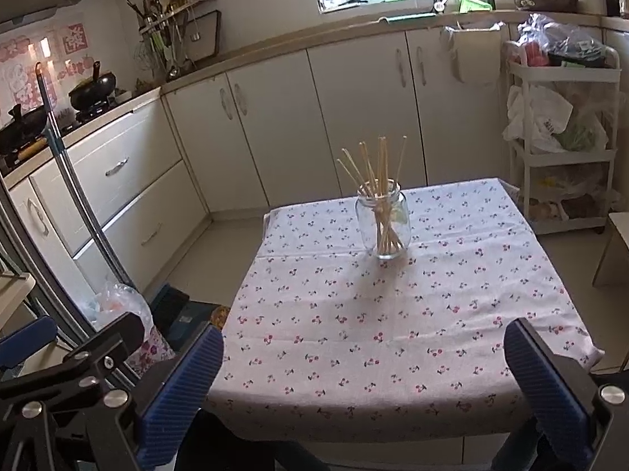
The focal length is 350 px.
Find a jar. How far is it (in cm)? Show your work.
Pixel: (385, 229)
Edge pixels: (358, 224), (408, 216)
Size in the image = √((408 - 358)² + (224 - 216)²) = 51 px
Physical size ≈ 8.2 cm
Depth = focal length × physical size / size in the image = 350 × 8.2 / 51 = 56.3 cm
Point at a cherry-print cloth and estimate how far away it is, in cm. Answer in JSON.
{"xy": [344, 345], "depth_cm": 44.4}
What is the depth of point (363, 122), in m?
1.308
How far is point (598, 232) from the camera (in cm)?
111.1
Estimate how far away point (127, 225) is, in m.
1.171
